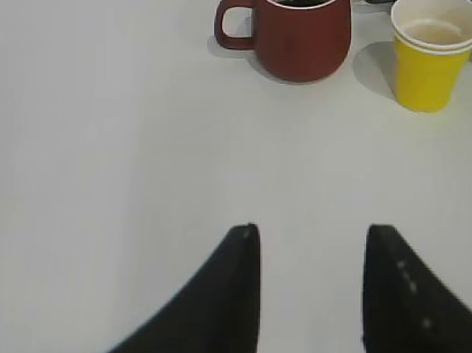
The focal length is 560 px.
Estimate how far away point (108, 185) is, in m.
0.430
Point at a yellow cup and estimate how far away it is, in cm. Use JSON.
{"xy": [438, 23], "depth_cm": 48.1}
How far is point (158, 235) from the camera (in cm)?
40.0
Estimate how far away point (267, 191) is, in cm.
42.6
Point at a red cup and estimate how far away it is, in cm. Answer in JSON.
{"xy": [294, 35], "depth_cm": 46.0}
